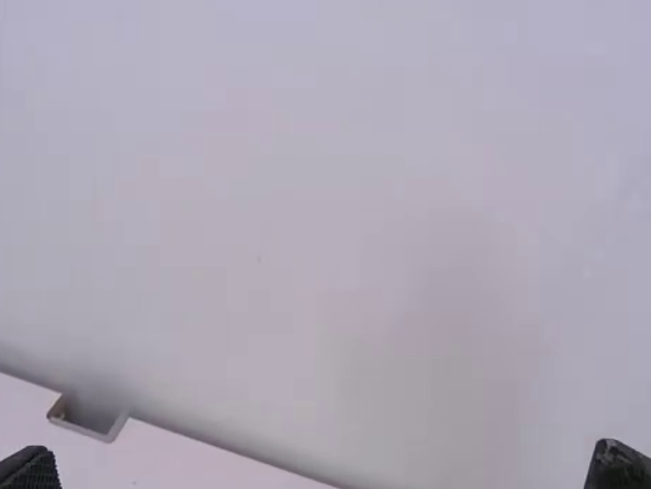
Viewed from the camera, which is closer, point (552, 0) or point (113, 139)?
point (552, 0)

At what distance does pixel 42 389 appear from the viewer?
496 mm

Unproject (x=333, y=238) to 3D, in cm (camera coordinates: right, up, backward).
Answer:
(0.5, 0.4, -37.9)

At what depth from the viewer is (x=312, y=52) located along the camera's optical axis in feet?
1.051

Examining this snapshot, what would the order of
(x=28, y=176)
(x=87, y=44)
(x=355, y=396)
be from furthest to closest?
(x=355, y=396) → (x=28, y=176) → (x=87, y=44)

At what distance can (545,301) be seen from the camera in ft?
1.213

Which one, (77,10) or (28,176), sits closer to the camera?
(77,10)

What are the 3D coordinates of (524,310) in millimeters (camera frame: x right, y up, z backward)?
(137, -46, -377)

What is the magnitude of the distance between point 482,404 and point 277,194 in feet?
0.754

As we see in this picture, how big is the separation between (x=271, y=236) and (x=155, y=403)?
23.0cm

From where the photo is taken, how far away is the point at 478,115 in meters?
0.319

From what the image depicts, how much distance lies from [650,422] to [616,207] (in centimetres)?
18.5

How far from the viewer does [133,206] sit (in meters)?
0.400

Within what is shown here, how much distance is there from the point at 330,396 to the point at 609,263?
0.776 ft

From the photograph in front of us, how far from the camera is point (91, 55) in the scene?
34.9 cm

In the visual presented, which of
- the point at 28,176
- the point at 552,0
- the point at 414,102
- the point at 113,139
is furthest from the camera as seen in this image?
the point at 28,176

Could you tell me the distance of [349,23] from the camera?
30.8 centimetres

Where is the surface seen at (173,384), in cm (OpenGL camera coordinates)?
(-13.8, -12.8, -49.0)

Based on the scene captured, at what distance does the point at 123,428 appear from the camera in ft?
1.593

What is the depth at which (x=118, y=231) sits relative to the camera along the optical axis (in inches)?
16.34

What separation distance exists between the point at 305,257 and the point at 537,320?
16.7cm

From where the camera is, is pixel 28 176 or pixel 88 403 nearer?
pixel 28 176

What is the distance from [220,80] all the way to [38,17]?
0.400 feet
